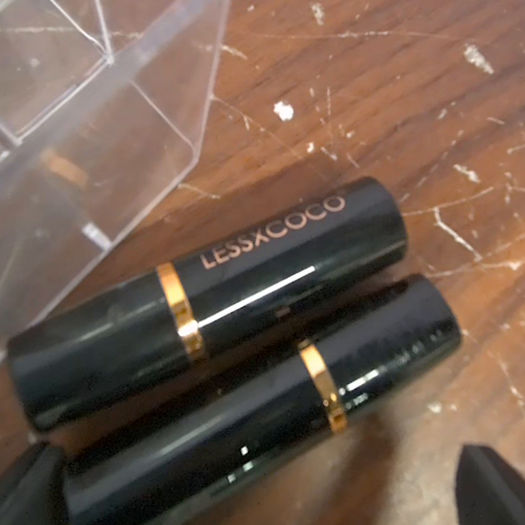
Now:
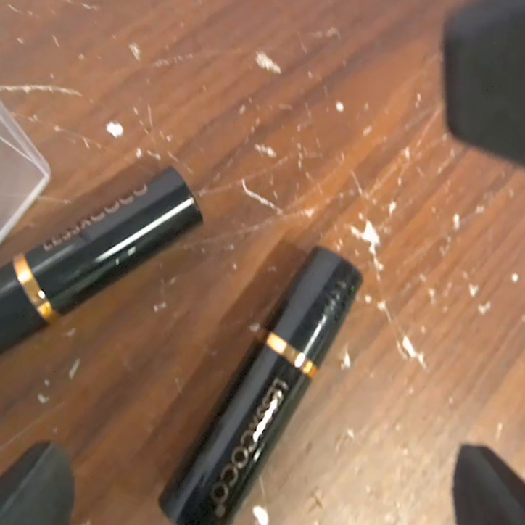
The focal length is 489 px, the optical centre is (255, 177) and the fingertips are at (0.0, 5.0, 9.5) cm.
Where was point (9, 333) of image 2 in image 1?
[140, 369]
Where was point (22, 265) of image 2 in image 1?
[170, 277]
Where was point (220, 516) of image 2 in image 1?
out of view
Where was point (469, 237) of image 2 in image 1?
out of view
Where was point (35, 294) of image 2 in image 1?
[186, 322]
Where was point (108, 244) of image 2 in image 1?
[287, 268]
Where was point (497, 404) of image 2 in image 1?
out of view
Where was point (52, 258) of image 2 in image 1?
[214, 276]
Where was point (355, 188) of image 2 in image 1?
out of view
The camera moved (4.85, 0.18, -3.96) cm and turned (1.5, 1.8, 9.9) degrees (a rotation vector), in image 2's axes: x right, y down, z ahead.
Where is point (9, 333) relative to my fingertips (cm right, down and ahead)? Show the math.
Same point in image 1: (140, 369)
Lens distortion: small
Without the rotation = (140, 369) rotated by (-1.5, -1.8, -9.9) degrees = (159, 404)
Disparity in x = 159 − 9 = 150 px
Pixels from centre = 159 − 255 = -96 px
Depth = (focal length × move right − pixels from centre × move ahead) / disparity = (489 × 4.85 − (-96) × (-3.96)) / 150 = (2371.65 − 380.16) / 150 = 1991.49 / 150 = 13.3 cm
Right of the camera ≈ -6.7 cm
Down from the camera ≈ 3.9 cm
Offset = (right, down, depth) − fingertips = (-6.7, 3.9, 13.3) − (0.0, 5.0, 9.5) = (-6.7, -1.1, 3.8) cm
Would closing now pinch that exact spot? no
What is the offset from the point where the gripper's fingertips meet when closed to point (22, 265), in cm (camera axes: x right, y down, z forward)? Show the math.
Same point in image 1: (170, 277)
Lens distortion: small
Without the rotation = (170, 277) rotated by (-1.5, -1.8, -9.9) degrees = (173, 306)
Disparity in x = 173 − 22 = 151 px
Pixels from centre = 173 − 255 = -82 px
Depth = (focal length × move right − pixels from centre × move ahead) / disparity = (489 × 4.85 − (-82) × (-3.96)) / 151 = (2371.65 − 324.72) / 151 = 2046.93 / 151 = 13.6 cm
Right of the camera ≈ -6.4 cm
Down from the camera ≈ 2.2 cm
Offset = (right, down, depth) − fingertips = (-6.4, 2.2, 13.6) − (0.0, 5.0, 9.5) = (-6.4, -2.8, 4.1) cm
Would closing now pinch that exact spot? no
